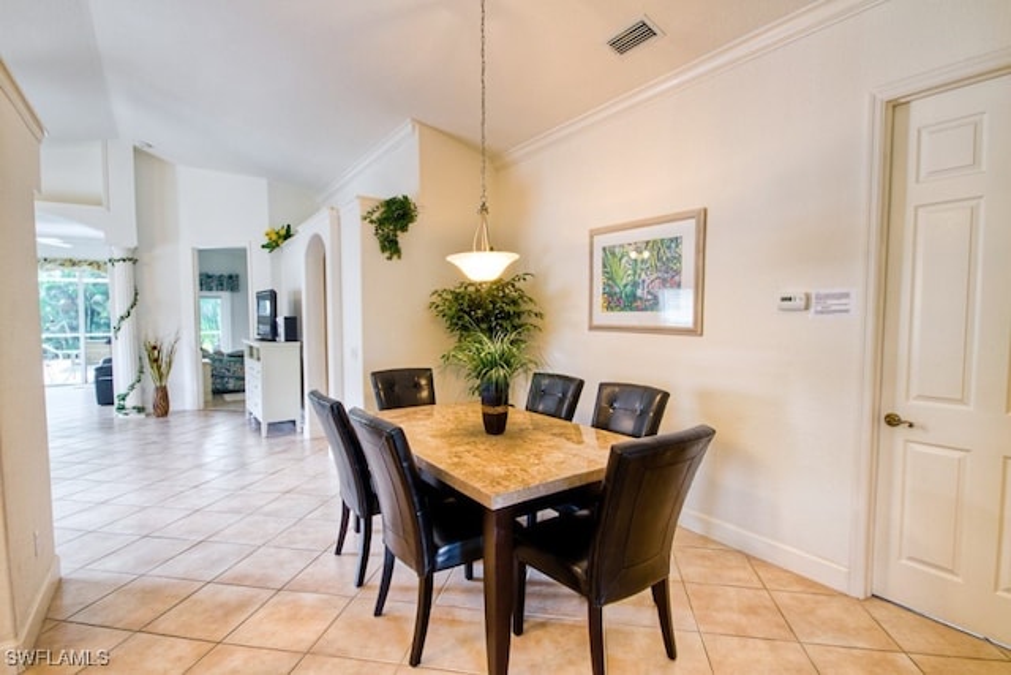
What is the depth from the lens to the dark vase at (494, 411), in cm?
239.6
